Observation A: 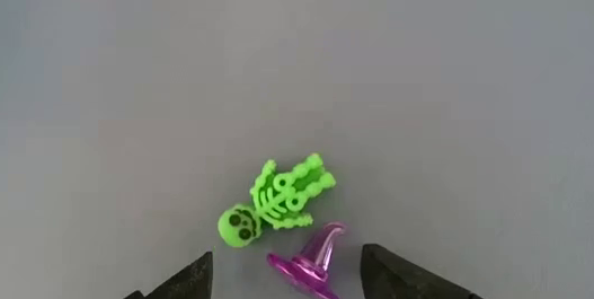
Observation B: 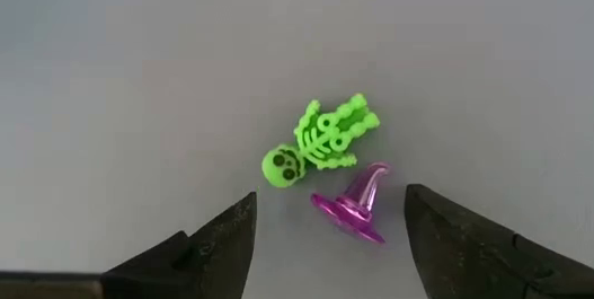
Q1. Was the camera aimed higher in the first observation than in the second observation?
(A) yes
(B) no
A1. (A) yes

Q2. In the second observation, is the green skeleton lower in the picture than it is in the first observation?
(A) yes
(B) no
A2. (B) no

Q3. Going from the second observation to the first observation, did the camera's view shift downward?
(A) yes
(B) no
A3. (B) no

